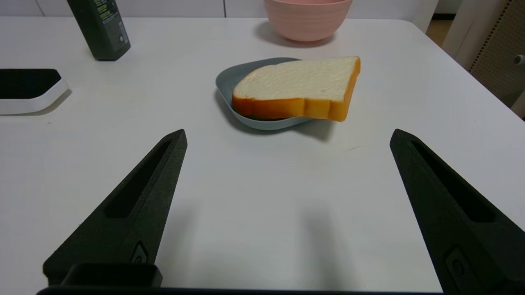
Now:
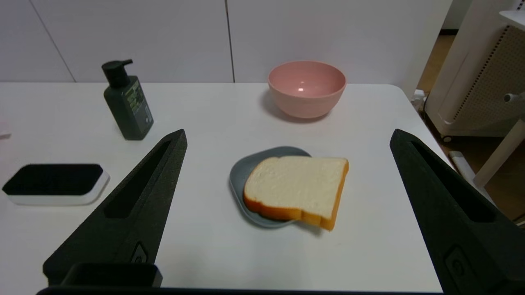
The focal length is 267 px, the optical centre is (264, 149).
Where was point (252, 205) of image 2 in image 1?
[242, 105]
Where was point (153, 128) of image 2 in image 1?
[129, 53]
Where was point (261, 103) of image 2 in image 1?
[256, 33]
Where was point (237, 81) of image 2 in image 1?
[229, 16]
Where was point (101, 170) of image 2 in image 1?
[59, 77]
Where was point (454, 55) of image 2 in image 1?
[458, 26]
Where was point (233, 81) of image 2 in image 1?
[225, 16]
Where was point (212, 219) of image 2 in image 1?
[193, 127]
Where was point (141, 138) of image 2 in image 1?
[114, 59]
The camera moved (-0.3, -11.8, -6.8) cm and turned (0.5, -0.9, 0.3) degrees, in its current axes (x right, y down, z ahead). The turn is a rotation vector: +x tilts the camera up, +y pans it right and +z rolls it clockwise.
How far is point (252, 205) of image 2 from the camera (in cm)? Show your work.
Match in image 1: (242, 105)
Lens distortion: small
Corrected for the turn = (242, 105) rotated by (-0.5, 0.9, -0.3) degrees = (246, 108)
Disparity in y = 108 - 205 = -97 px
Pixels from centre = 108 - 149 = -41 px
Depth = (focal length * move down - pixels from centre * move ahead) / disparity = (267 * (-11.8) - (-41) * (-6.8)) / (-97) = (-3150.6 - 278.8) / (-97) = -3429.4 / (-97) = 35.4 cm
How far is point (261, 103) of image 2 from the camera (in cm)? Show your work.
Match in image 1: (256, 33)
Lens distortion: small
Corrected for the turn = (256, 33) rotated by (-0.5, 0.9, -0.3) degrees = (260, 36)
Disparity in y = 36 - 103 = -67 px
Pixels from centre = 36 - 149 = -113 px
Depth = (focal length * move down - pixels from centre * move ahead) / disparity = (267 * (-11.8) - (-113) * (-6.8)) / (-67) = (-3150.6 - 768.4) / (-67) = -3919 / (-67) = 58.5 cm
